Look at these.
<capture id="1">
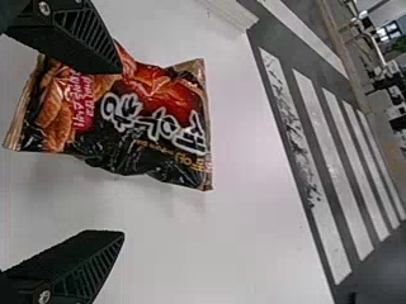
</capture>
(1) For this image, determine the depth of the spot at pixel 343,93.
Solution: Around 189.8 inches.
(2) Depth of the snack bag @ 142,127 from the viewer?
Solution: It's 11.0 inches away.
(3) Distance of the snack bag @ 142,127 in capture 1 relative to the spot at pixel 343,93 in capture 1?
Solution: Just about 210.5 inches.
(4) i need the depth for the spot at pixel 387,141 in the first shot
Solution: Somewhere near 238.3 inches.
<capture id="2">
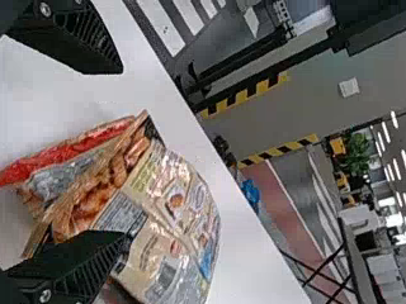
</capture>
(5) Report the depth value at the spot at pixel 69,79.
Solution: 13.9 inches from the camera.
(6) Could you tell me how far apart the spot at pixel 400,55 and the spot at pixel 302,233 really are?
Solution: My estimate is 110.5 inches.
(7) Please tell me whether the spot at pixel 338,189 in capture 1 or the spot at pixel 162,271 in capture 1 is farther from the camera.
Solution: Probably the spot at pixel 338,189 in capture 1.
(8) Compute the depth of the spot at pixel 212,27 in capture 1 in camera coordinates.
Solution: I'd estimate 21.6 inches.
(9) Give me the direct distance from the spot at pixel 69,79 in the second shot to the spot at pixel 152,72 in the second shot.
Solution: Around 7.3 inches, point to point.
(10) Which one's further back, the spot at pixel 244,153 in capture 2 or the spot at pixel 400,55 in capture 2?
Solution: Looks like the spot at pixel 244,153 in capture 2.
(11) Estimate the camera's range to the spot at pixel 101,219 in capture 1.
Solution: About 10.2 inches.
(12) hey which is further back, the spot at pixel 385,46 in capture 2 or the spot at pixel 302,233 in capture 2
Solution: Farther: the spot at pixel 302,233 in capture 2
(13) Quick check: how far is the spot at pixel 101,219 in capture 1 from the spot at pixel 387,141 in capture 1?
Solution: I get 286.4 inches.
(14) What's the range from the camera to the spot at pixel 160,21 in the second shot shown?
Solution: Close to 92.6 inches.
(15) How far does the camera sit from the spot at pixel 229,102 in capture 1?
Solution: 19.3 inches, roughly.
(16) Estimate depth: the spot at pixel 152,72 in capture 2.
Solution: It's roughly 20.1 inches from the lens.
